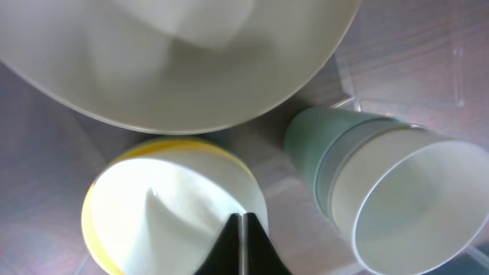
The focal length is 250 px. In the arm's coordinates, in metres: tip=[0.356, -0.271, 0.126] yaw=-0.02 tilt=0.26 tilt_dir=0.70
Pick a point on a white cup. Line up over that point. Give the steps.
White cup: at (409, 201)
Going straight down, the gripper lands at: (215, 134)
Gap right in the image ≈ 0.112 m
Gap up in the image ≈ -0.021 m
Image right, in the arm's axes = (cos(yaw), sin(yaw)) = (cos(-0.02), sin(-0.02)) = (1.000, -0.020)
Image up, in the arm's axes = (-sin(yaw), cos(yaw)) = (0.020, 1.000)
Move = gap right · image right + gap up · image up = 0.112 · (1.000, -0.020) + (-0.021) · (0.020, 1.000) = (0.112, -0.023) m
Goal = tip + move = (0.356, -0.271) + (0.112, -0.023) = (0.468, -0.294) m
Length of the move = √(0.112² + (-0.023)²) = 0.114 m
Lined up before the move (within 0.02 m)? 0.114 ≥ 0.02, so no
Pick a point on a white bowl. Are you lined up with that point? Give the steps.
White bowl: at (176, 75)
Going straight down, the gripper lands at: (215, 134)
Gap right in the image ≈ -0.029 m
Gap up in the image ≈ 0.052 m
Image right, in the arm's axes = (cos(yaw), sin(yaw)) = (cos(-0.02), sin(-0.02)) = (1.000, -0.020)
Image up, in the arm's axes = (-sin(yaw), cos(yaw)) = (0.020, 1.000)
Move = gap right · image right + gap up · image up = -0.029 · (1.000, -0.020) + 0.052 · (0.020, 1.000) = (-0.028, 0.053) m
Goal = tip + move = (0.356, -0.271) + (-0.028, 0.053) = (0.328, -0.218) m
Length of the move = √((-0.028)² + 0.053²) = 0.060 m
Lined up (within 0.02 m)? 0.060 ≥ 0.02, so no
